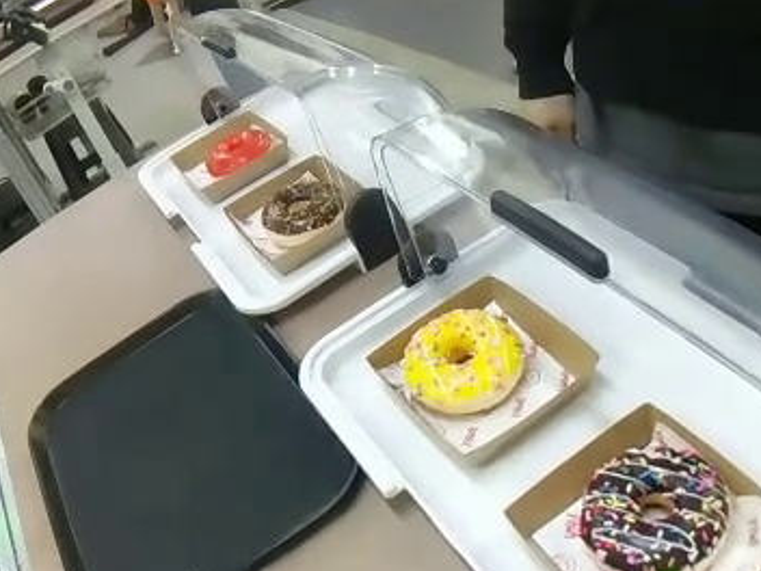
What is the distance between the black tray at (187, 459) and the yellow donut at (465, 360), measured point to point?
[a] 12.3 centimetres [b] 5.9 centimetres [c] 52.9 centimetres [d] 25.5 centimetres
[d] 25.5 centimetres
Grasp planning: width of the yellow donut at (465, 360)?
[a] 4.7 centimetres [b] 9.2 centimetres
[b] 9.2 centimetres
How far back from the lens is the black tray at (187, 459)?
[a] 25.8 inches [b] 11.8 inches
[a] 25.8 inches
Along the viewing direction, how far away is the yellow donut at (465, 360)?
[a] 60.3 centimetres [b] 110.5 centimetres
[a] 60.3 centimetres
